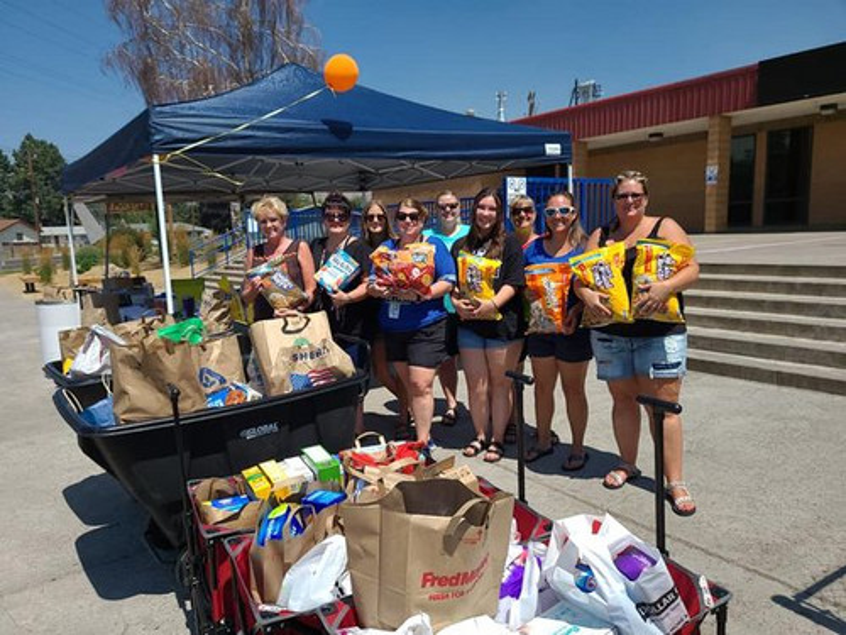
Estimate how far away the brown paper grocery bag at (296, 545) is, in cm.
189.9
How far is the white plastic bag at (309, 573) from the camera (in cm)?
182.0
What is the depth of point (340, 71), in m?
4.86
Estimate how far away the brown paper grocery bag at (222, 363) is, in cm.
296.3
